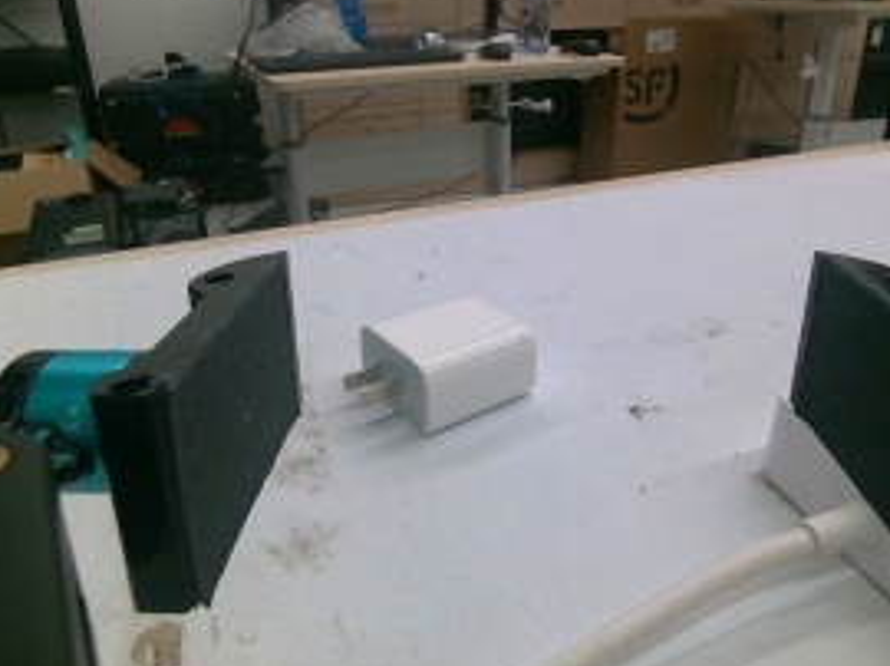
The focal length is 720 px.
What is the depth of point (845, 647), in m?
0.170
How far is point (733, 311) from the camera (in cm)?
33.8
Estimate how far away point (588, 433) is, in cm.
25.0
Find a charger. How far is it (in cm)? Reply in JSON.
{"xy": [446, 354], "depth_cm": 24.6}
